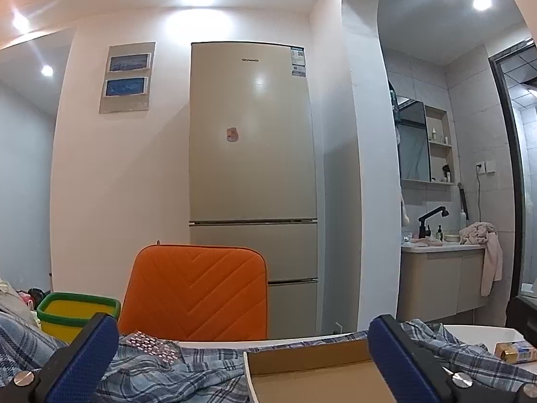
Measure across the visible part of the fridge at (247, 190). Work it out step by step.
Physical size ≈ 51.3 cm
Edge pixels: (190, 191), (315, 189)
Apparent size = √((315 - 190)² + (191 - 189)²) = 125 px
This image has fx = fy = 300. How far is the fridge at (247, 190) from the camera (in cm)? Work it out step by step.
Depth = focal length · physical size / apparent size = 300 · 51.3 / 125 = 123.1 cm
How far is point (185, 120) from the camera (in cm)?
163.7
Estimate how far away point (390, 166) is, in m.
1.314
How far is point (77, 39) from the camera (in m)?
1.541
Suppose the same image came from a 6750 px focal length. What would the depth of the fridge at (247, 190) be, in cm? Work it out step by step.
Depth = focal length · physical size / apparent size = 6750 · 51.3 / 125 = 2770.2 cm
